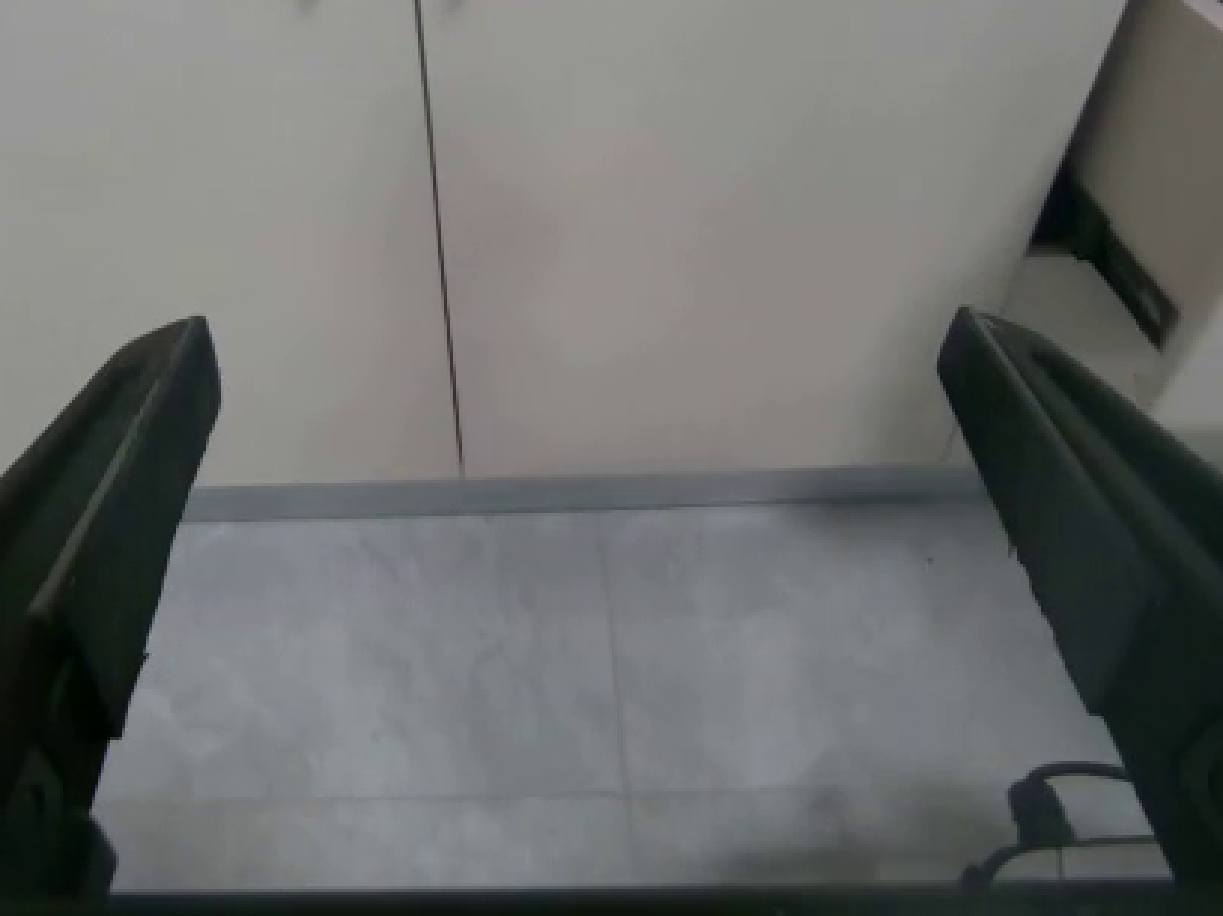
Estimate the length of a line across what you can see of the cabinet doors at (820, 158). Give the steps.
Actual size ≈ 40.7 cm
Edge pixels: (439, 158), (1057, 158)
Size in pixels = 1057 - 439 = 618 px
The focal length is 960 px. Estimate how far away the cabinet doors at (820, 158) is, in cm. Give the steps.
Distance from the camera = focal length × actual size / size in pixels = 960 × 40.7 / 618 = 63.2 cm
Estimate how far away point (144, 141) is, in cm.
58.4
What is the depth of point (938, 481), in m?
0.940
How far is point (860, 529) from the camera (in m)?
0.926
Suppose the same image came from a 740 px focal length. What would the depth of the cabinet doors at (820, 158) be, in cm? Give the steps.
Distance from the camera = focal length × actual size / size in pixels = 740 × 40.7 / 618 = 48.7 cm
